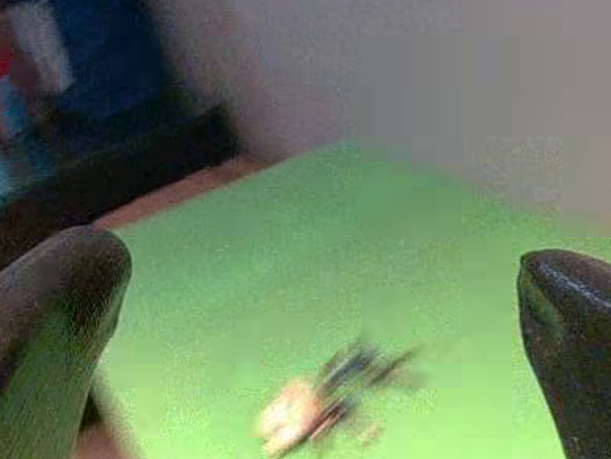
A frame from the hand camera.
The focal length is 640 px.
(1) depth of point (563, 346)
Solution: About 9.2 cm.
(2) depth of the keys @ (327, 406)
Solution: About 48.1 cm.
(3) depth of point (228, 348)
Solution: About 56.6 cm.
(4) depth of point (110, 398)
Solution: About 54.2 cm.
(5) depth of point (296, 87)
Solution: About 94.7 cm.
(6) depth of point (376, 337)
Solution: About 54.1 cm.
